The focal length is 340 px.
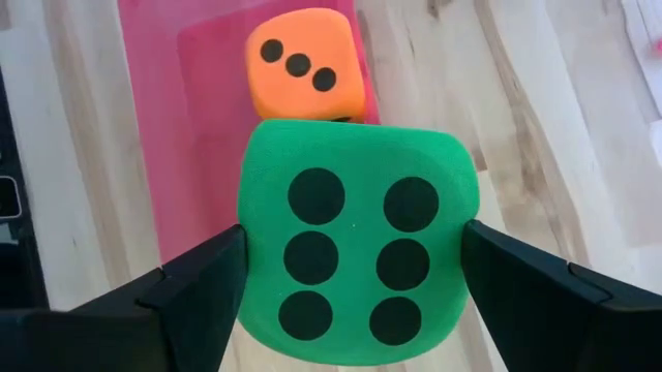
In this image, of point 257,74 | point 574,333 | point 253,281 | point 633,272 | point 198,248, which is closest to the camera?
point 574,333

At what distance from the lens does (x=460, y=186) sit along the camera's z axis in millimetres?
102

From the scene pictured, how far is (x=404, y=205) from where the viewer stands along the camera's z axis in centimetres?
10.3

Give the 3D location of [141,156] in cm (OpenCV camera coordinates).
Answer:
(-18.9, -2.9, 33.8)

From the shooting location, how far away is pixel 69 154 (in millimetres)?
347

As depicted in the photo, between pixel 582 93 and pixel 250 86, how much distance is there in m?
0.278

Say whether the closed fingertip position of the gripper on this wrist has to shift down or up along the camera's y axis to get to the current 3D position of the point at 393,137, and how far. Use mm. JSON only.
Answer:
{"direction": "up", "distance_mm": 33}

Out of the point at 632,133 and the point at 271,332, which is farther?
the point at 632,133

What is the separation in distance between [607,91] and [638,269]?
5.94 inches

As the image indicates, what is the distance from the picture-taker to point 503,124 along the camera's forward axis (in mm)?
295

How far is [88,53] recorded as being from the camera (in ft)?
1.148

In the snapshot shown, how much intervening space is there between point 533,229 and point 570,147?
0.255 feet

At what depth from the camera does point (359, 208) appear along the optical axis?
0.103m

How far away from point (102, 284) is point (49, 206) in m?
0.102

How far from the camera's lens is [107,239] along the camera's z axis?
1.110 feet

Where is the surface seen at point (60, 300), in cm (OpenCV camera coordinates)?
(-27.5, 11.8, 34.2)

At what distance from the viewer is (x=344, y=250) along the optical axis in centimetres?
10.4

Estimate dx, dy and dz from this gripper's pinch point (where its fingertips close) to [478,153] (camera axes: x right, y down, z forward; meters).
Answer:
(0.122, -0.047, 0.187)

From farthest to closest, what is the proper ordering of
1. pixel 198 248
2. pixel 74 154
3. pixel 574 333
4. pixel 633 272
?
pixel 74 154
pixel 633 272
pixel 198 248
pixel 574 333

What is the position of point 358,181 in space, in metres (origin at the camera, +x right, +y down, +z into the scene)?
(0.009, -0.001, 0.102)

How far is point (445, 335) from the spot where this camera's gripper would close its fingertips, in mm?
41

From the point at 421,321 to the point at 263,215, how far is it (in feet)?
0.199

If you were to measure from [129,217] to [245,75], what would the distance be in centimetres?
18.3

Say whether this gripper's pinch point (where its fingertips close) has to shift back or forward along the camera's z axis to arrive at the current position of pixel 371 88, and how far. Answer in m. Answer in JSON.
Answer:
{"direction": "forward", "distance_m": 0.201}

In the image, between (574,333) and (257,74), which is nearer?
(574,333)

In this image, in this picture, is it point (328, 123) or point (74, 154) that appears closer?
point (328, 123)

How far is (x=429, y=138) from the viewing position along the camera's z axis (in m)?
0.103
